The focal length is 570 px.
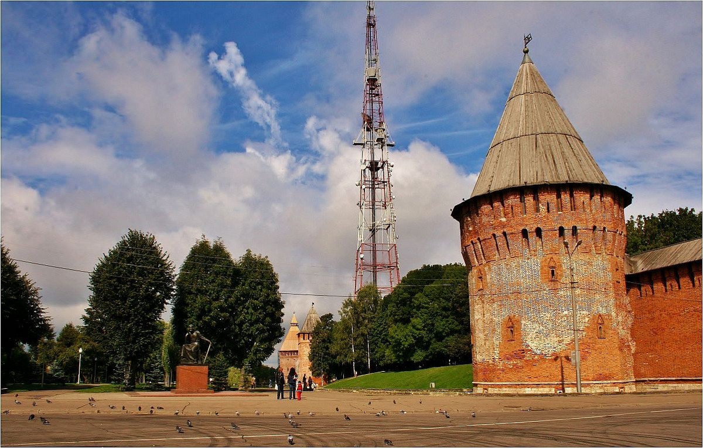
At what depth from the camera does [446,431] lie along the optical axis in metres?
12.6

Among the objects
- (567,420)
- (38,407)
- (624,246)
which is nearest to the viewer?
(567,420)

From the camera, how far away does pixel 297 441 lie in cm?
1098

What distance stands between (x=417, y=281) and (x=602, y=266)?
3135 centimetres

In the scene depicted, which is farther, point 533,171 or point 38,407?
point 533,171

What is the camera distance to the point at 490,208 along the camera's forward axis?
109ft

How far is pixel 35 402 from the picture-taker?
21109 millimetres

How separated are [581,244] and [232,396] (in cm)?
1986

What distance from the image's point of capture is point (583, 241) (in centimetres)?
3091

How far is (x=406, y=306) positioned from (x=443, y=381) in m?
17.4

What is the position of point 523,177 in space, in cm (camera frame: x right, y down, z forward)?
(972, -263, 3225)

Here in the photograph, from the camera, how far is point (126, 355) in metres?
38.0

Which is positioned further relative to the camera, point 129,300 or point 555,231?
point 129,300

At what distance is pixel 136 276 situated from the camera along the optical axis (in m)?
39.1

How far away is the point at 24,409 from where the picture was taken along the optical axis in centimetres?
1847

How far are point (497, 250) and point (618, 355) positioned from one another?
825cm

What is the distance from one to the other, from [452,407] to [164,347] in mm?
56534

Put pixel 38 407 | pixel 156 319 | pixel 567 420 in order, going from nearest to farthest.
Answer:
1. pixel 567 420
2. pixel 38 407
3. pixel 156 319

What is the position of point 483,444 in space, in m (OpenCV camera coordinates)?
(2.42, 4.05, 10.47)

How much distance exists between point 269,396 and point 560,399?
14.0m

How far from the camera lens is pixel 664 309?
30844 millimetres

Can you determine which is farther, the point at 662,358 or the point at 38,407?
the point at 662,358

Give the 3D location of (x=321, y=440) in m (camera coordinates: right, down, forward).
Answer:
(-0.58, 4.18, 11.03)
